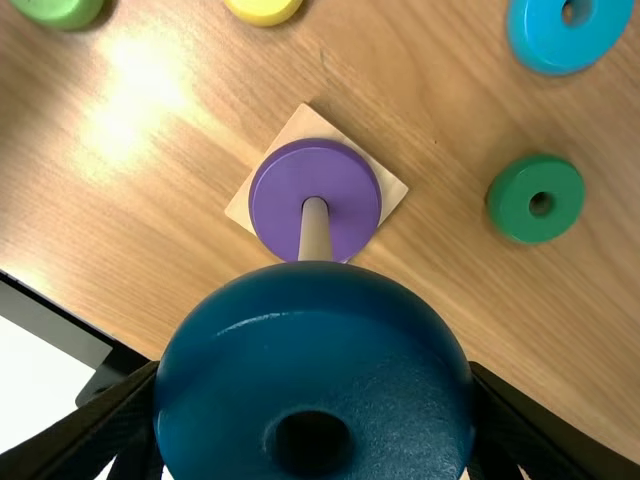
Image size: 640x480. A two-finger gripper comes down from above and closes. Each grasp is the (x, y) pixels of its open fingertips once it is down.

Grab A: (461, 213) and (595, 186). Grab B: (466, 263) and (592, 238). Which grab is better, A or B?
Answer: A

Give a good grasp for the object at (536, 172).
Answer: [[494, 246], [564, 140]]

